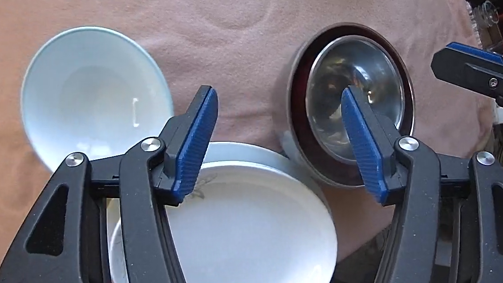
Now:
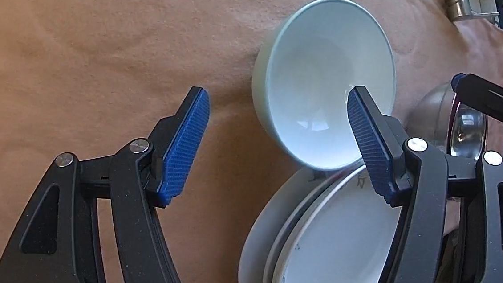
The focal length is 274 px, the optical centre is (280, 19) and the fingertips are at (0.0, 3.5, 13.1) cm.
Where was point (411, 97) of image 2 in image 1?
[277, 70]
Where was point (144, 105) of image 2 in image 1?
[12, 161]
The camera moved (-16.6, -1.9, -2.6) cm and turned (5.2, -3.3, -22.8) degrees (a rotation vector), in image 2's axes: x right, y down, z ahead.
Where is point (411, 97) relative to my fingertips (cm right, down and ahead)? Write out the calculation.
Same point in image 1: (277, 70)
Lens distortion: too large to triangulate
Depth ~ 28.8 cm
Right of the camera ~ 15.6 cm
Down from the camera ~ 9.3 cm
From the fingertips = (right, down, depth) - fingertips = (15.6, 9.3, 28.8) - (0.0, 3.5, 13.1) = (15.6, 5.8, 15.7) cm
Between the fingers? no
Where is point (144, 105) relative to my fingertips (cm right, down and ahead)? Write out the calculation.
Same point in image 1: (12, 161)
Lens distortion: too large to triangulate
Depth ~ 15.3 cm
Right of the camera ~ -8.7 cm
Down from the camera ~ 5.5 cm
From the fingertips = (right, down, depth) - fingertips = (-8.7, 5.5, 15.3) - (0.0, 3.5, 13.1) = (-8.7, 2.0, 2.2) cm
Between the fingers? no
